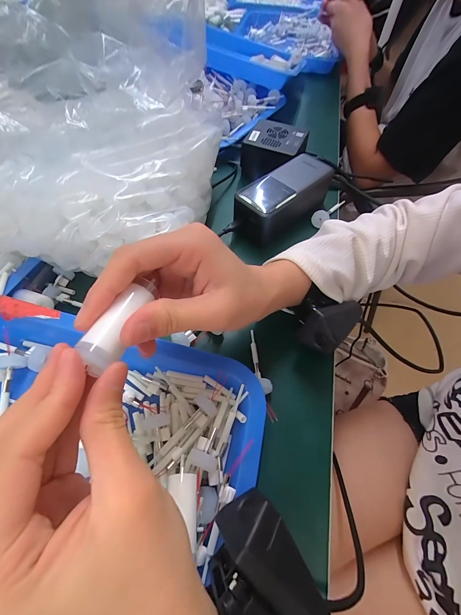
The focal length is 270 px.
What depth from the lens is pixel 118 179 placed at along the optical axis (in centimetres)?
24.3

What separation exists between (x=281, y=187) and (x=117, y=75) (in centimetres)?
22.3

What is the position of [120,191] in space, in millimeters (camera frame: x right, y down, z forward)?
(-99, -104, 240)

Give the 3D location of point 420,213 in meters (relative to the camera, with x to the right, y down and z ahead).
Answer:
(0.177, -0.088, 0.248)

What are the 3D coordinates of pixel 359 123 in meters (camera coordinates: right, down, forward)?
(0.263, -0.376, 0.545)

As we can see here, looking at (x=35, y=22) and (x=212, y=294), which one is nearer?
(x=212, y=294)

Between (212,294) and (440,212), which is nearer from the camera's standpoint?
(212,294)

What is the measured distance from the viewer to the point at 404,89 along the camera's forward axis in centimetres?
67.3

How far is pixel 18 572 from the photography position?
80 millimetres

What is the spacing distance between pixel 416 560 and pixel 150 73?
0.603 meters

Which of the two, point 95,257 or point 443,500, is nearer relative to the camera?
point 95,257

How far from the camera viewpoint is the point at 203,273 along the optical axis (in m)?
0.157

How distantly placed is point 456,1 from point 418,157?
0.871 feet

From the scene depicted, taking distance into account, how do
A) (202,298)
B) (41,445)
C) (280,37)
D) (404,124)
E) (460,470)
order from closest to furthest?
(41,445) → (202,298) → (460,470) → (404,124) → (280,37)

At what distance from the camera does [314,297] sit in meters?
0.226

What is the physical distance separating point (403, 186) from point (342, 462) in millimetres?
560

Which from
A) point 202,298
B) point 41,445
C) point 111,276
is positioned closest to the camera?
point 41,445

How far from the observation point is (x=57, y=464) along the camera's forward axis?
12.7cm

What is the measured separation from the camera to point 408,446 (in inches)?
13.07

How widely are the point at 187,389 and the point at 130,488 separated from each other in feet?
0.384

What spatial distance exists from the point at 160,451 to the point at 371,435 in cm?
28.6

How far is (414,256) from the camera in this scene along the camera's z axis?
256 millimetres

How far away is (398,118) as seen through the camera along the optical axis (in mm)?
499
